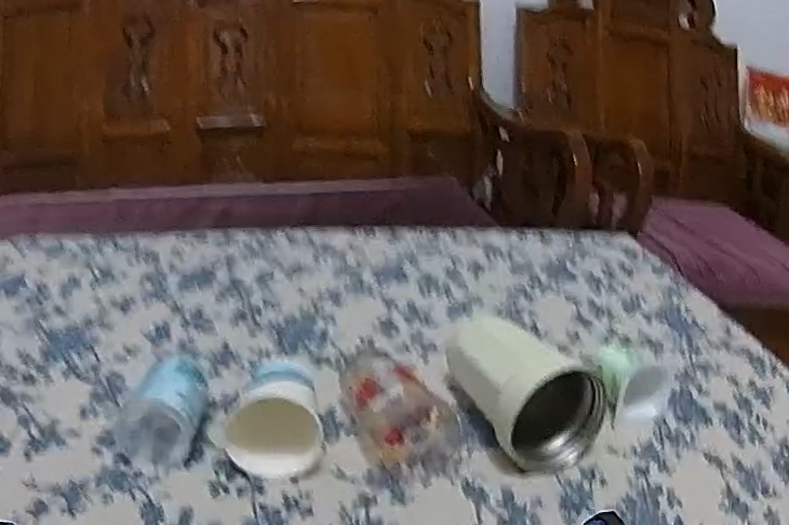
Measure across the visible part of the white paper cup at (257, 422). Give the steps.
Actual size ~ 7.0 cm
Edge pixels: (223, 429), (318, 411)
Size in pixels = sqrt((318 - 223)**2 + (429 - 411)**2) = 97 px
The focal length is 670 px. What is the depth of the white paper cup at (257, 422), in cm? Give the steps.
Distance from the camera = focal length * actual size / size in pixels = 670 * 7.0 / 97 = 48.4 cm
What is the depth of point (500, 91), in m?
1.568
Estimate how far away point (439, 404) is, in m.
0.472
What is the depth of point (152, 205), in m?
1.357
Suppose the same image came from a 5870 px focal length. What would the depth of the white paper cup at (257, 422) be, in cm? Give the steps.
Distance from the camera = focal length * actual size / size in pixels = 5870 * 7.0 / 97 = 423.6 cm
